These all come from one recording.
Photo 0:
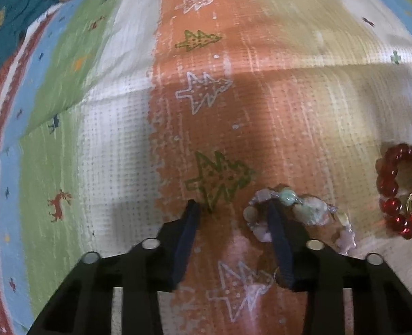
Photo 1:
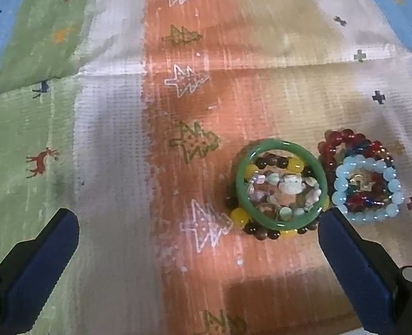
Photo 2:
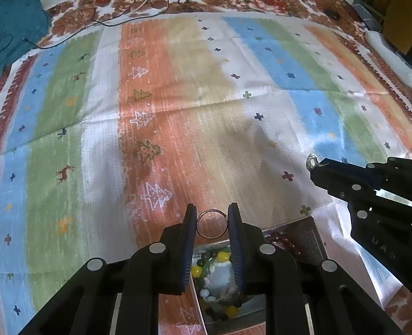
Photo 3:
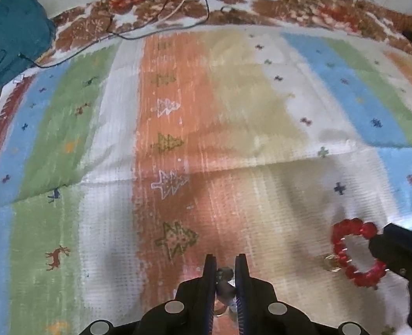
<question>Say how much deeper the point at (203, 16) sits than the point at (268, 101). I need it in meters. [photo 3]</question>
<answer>0.221 meters</answer>
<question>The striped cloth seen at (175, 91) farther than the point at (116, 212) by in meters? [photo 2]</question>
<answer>0.109 meters</answer>
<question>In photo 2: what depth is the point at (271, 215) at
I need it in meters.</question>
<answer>0.260 meters</answer>
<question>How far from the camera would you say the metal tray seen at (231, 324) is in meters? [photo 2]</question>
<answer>0.159 meters</answer>
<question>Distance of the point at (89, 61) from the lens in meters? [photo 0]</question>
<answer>0.181 meters</answer>
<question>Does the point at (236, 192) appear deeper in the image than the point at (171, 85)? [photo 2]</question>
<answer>No</answer>
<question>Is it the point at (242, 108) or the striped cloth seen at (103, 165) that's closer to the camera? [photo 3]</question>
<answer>The striped cloth seen at (103, 165)</answer>
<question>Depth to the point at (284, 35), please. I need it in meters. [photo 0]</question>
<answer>0.144 meters</answer>
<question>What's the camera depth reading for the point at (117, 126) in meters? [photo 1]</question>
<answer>0.246 meters</answer>
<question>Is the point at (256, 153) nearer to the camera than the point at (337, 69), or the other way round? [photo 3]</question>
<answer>The point at (256, 153)</answer>
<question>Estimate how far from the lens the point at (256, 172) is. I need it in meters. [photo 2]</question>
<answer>0.287 meters</answer>
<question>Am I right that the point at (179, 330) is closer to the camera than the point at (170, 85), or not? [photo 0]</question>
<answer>Yes</answer>
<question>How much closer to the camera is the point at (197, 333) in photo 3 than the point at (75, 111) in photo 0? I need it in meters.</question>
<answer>0.094 meters</answer>
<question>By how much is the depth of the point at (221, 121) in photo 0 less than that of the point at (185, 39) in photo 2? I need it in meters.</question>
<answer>0.305 meters</answer>
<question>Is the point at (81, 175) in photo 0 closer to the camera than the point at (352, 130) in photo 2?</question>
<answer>Yes</answer>
